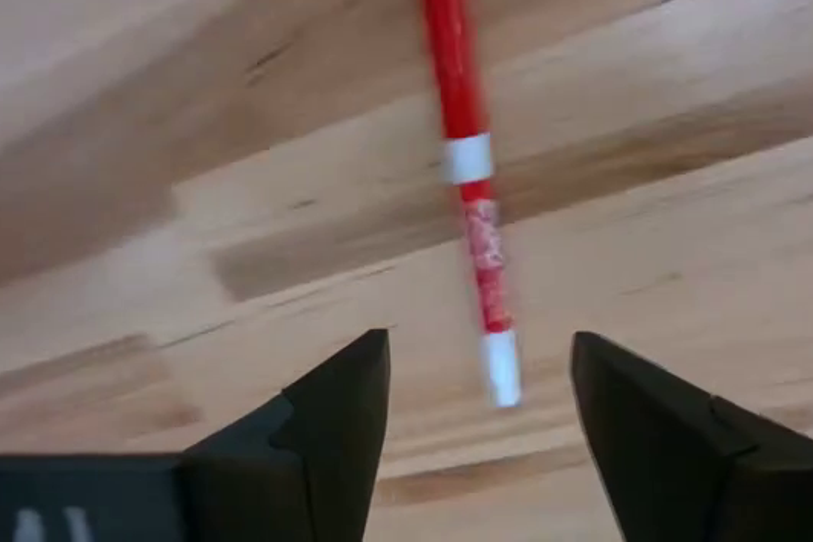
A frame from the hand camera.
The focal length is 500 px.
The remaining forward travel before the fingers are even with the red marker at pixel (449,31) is 0.04 meters.
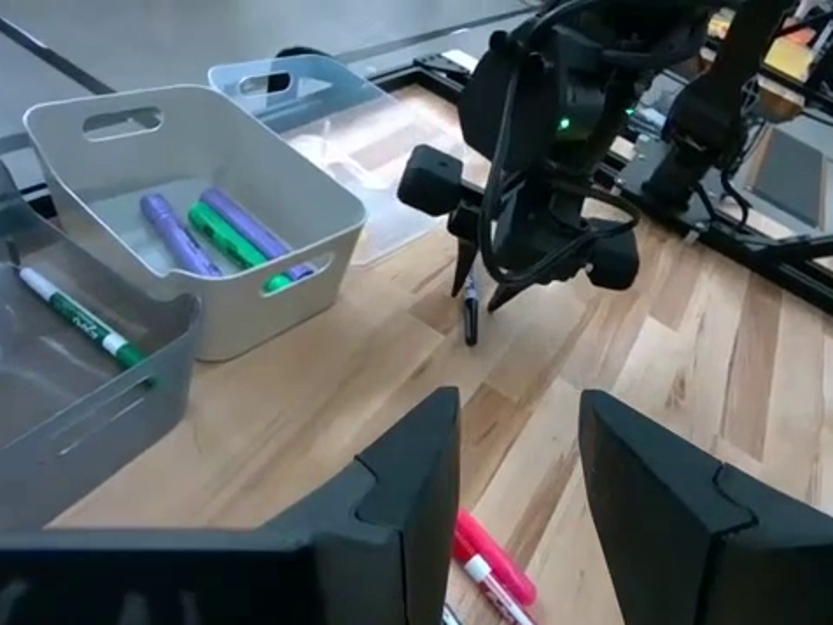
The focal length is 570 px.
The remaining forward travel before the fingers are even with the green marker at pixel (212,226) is 0.32 meters.
